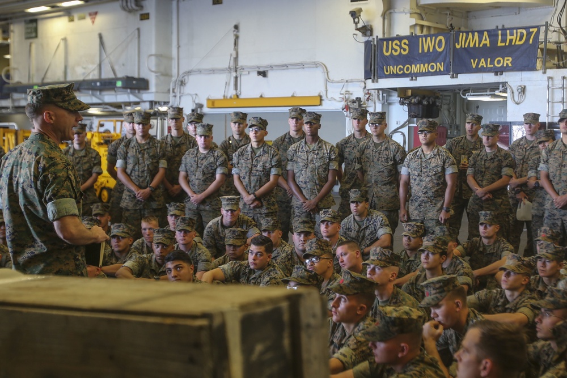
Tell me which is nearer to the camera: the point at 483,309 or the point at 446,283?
the point at 446,283

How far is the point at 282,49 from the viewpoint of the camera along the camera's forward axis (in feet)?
44.0

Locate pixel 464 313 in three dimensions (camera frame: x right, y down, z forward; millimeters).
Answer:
(990, 684, 3451)

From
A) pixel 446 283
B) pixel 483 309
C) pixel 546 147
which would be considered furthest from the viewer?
pixel 546 147

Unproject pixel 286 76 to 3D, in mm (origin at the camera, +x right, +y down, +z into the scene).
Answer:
(54, -2395, 13430)

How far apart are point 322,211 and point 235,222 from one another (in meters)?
0.87

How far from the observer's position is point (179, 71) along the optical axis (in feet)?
49.0

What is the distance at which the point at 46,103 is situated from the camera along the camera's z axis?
103 inches

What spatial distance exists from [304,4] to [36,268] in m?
11.3

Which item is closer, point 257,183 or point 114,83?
point 257,183

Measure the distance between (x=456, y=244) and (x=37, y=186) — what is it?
4.30 meters

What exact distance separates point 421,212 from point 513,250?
3.22ft

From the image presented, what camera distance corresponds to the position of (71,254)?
269cm

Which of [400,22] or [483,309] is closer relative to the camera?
[483,309]

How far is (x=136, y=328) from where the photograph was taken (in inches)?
35.7

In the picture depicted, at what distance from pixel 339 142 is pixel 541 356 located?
4.40 meters

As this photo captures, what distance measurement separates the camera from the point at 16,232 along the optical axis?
2.62m

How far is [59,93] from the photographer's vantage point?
263cm

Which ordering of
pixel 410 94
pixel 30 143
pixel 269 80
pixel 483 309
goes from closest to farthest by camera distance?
pixel 30 143
pixel 483 309
pixel 410 94
pixel 269 80

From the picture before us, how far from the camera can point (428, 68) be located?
10727 millimetres

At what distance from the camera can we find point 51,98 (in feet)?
8.60

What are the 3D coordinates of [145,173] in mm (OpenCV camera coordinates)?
(-1595, -183, 7273)

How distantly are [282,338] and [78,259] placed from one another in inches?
78.4
